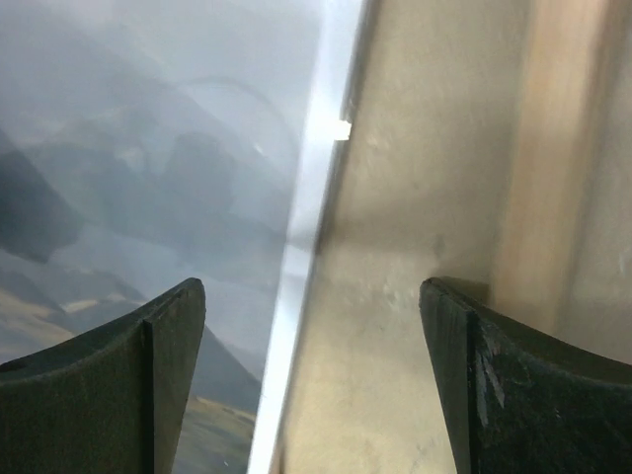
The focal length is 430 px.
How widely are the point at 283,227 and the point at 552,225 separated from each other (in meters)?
0.094

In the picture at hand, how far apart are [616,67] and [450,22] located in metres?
0.045

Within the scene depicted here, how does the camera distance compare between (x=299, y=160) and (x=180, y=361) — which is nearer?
(x=180, y=361)

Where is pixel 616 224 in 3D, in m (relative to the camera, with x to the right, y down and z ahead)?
(0.086, -0.004, 0.120)

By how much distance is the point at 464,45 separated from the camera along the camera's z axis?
4.89 inches

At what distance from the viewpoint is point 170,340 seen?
0.374 ft

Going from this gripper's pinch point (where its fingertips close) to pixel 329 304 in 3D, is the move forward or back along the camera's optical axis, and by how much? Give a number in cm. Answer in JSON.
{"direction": "forward", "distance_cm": 2.4}

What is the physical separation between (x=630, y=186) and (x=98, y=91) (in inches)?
8.07

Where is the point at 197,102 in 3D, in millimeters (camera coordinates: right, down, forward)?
(-47, -53, 170)

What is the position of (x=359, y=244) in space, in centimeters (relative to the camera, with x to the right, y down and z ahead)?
(1.6, 0.3, 15.9)

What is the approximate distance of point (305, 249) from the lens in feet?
0.555

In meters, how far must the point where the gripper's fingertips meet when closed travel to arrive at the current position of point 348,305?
0.026

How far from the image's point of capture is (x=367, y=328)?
16.9cm

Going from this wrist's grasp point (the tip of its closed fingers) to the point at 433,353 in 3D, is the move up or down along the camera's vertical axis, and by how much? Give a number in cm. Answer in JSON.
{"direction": "down", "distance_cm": 2.0}

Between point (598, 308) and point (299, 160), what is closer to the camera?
point (598, 308)

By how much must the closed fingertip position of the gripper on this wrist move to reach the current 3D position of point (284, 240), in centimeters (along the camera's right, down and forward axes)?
(-1.2, -1.6, 2.3)

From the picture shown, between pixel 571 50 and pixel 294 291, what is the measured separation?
0.123 metres

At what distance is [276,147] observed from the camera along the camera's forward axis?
0.526 feet

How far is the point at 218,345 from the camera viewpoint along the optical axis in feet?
0.684

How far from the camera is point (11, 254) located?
0.893 feet

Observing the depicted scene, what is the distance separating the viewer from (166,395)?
111mm

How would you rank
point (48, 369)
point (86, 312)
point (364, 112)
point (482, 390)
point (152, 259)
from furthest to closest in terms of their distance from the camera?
point (86, 312) > point (152, 259) > point (364, 112) > point (482, 390) > point (48, 369)

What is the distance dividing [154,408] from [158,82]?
5.09 inches

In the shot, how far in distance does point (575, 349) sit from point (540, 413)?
2.2cm

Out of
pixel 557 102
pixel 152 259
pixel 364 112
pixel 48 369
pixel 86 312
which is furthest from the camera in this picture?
pixel 86 312

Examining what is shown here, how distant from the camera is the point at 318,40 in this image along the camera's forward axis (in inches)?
5.56

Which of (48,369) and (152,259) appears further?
(152,259)
